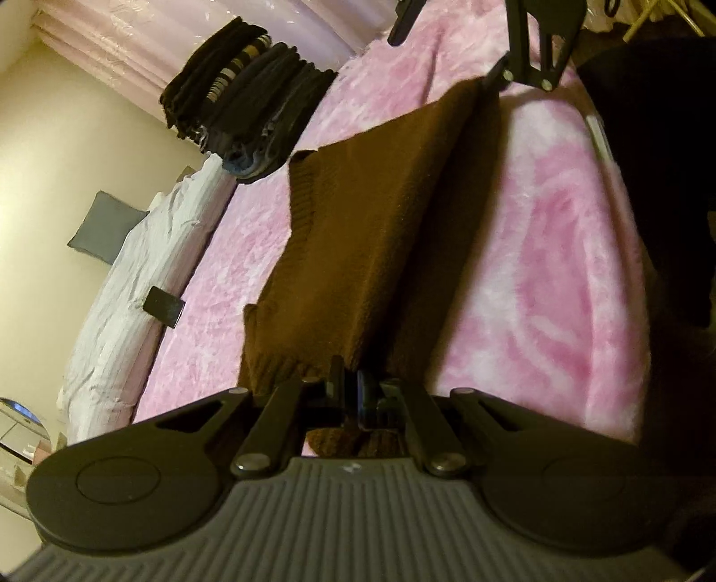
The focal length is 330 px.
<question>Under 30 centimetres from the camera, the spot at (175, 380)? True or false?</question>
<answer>False.</answer>
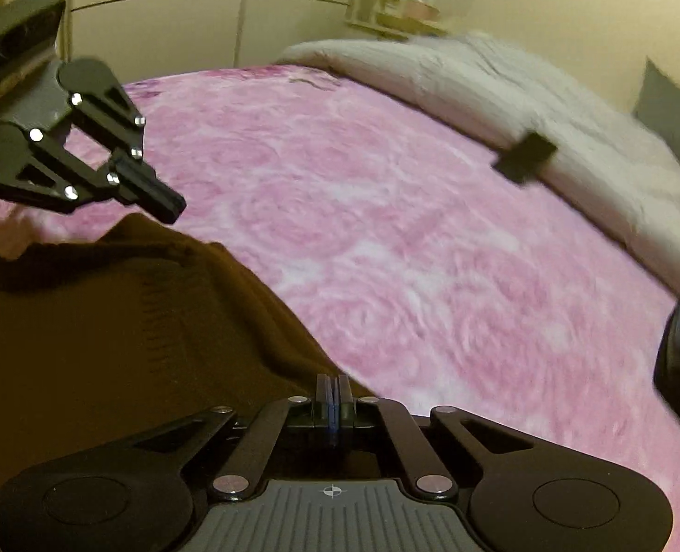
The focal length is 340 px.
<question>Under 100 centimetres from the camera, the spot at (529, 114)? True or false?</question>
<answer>True.</answer>
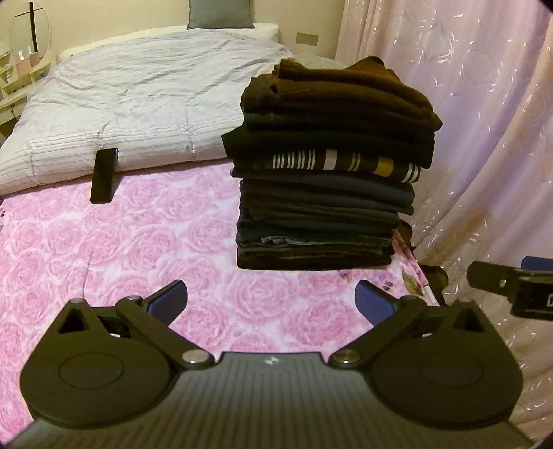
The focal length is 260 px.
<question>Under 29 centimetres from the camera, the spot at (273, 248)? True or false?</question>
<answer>False.</answer>
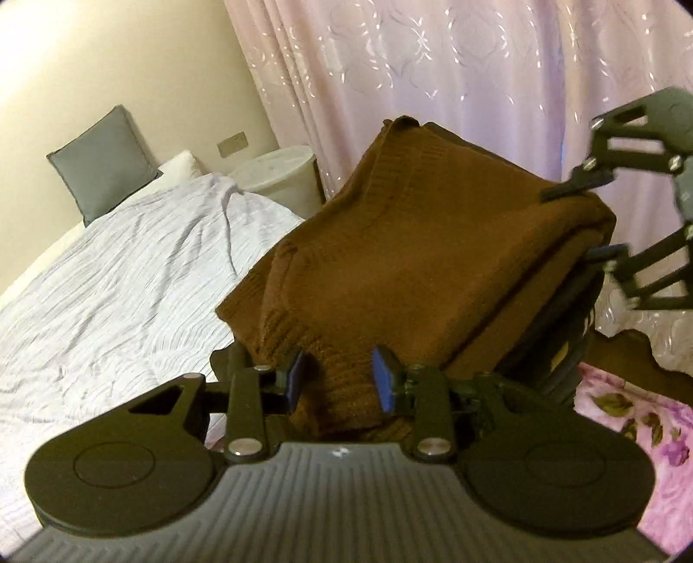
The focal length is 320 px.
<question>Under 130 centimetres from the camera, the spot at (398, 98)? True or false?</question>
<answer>True.</answer>
